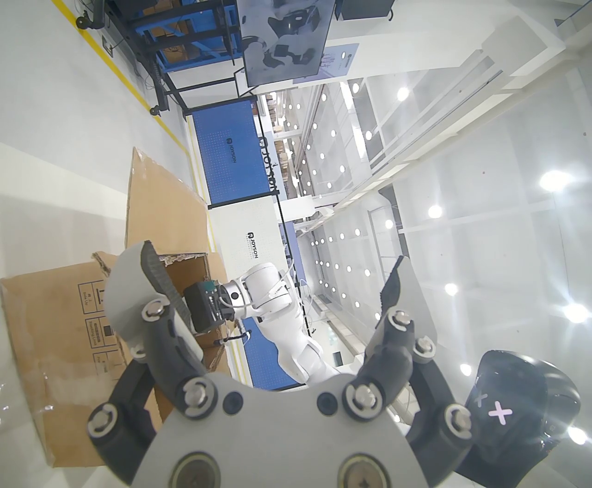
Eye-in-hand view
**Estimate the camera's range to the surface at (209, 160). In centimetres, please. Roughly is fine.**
321cm

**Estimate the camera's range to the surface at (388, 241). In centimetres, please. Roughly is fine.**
580cm

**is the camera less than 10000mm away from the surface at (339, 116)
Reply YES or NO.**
YES

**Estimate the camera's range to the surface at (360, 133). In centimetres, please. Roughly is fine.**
552cm

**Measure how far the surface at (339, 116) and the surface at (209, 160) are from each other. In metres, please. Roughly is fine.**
4.30m

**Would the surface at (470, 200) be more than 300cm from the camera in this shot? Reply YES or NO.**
YES

